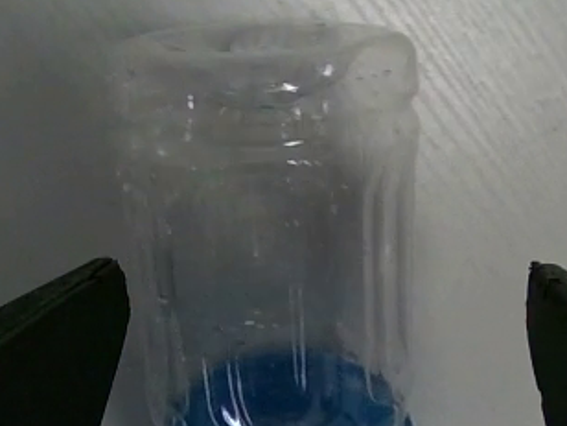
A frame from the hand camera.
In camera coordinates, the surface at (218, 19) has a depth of 182 mm.
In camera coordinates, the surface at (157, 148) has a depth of 190 mm.
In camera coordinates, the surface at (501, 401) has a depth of 224 mm.
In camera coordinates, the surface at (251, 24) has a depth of 183 mm.
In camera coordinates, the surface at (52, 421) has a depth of 119 mm.
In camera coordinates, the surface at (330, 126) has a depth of 191 mm.
